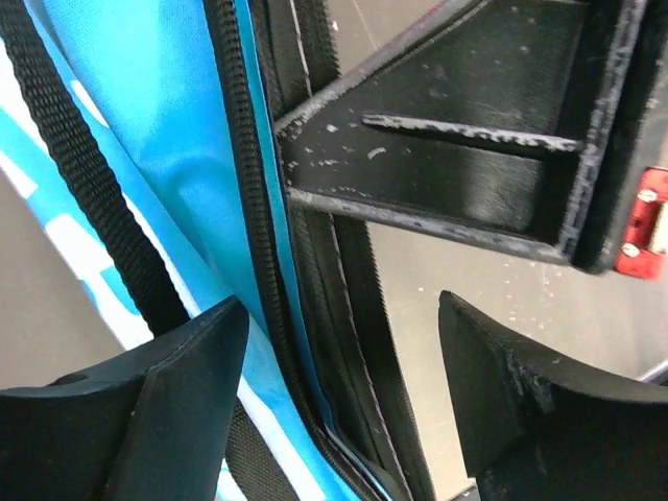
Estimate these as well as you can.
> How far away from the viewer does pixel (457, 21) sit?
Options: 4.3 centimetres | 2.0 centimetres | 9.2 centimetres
9.2 centimetres
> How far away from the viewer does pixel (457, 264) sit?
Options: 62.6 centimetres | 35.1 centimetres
35.1 centimetres
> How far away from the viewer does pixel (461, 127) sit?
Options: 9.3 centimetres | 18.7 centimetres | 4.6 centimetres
9.3 centimetres
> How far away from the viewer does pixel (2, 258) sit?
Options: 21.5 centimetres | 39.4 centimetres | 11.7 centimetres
21.5 centimetres
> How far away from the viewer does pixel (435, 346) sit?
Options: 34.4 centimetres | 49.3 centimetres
34.4 centimetres
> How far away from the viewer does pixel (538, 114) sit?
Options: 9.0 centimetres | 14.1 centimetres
9.0 centimetres
